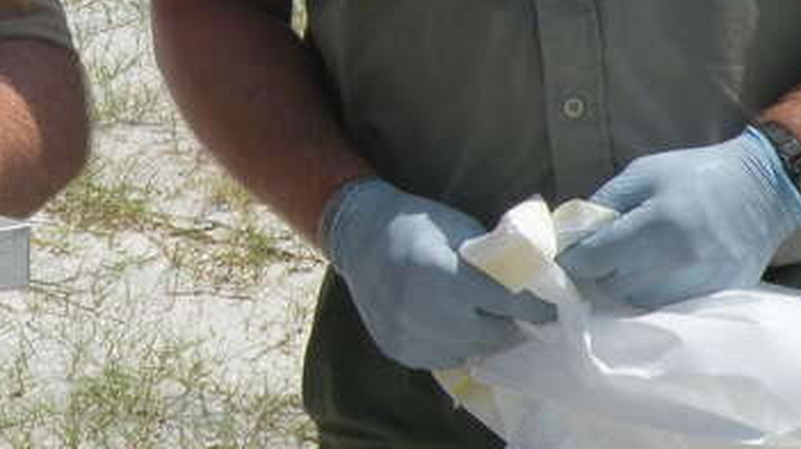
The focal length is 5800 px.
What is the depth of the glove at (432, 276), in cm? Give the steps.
Opposite edges: (347, 185), (489, 355)
True span ≈ 13.6 cm
Span in pixels = √((489 − 347)² + (355 − 185)²) = 222 px
Distance = focal length × true span / span in pixels = 5800 × 13.6 / 222 = 355.3 cm
